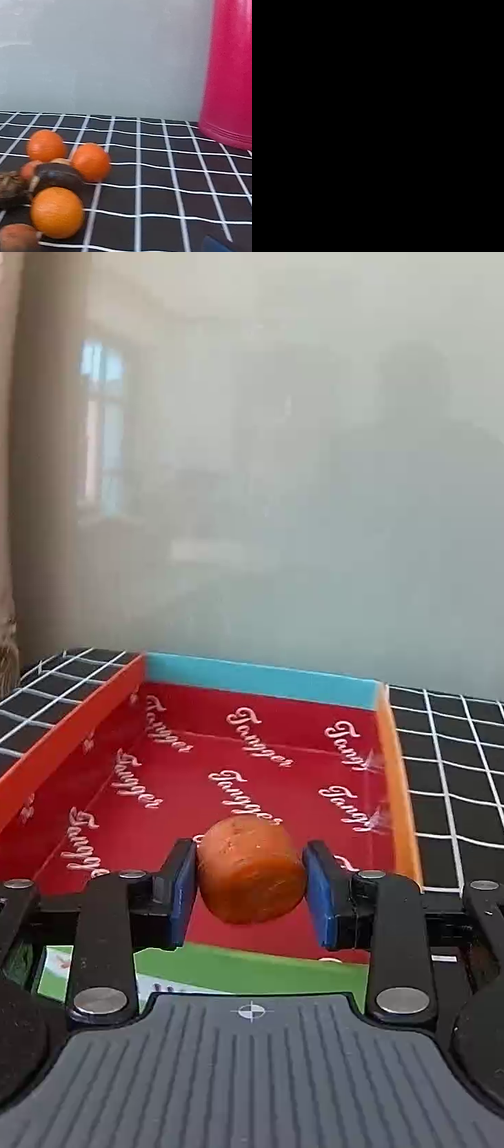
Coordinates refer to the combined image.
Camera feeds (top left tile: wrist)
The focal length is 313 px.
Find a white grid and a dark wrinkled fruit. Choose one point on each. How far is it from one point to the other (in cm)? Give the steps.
White grid: at (235, 212), depth ≈ 27.5 cm
Dark wrinkled fruit: at (6, 189), depth ≈ 26.1 cm
Gap in the image plane ≈ 21.1 cm
Depth gap = 27.5 - 26.1 = 1.4 cm
Straight-line distance = sqrt(gap in the image plane^2 + depth gap^2) = sqrt(21.1^2 + 1.4^2) = 21.1 cm
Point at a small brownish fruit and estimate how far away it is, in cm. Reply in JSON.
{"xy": [18, 246], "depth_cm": 19.3}
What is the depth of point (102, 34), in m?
0.478
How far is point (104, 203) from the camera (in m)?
0.284
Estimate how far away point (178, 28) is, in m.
0.461
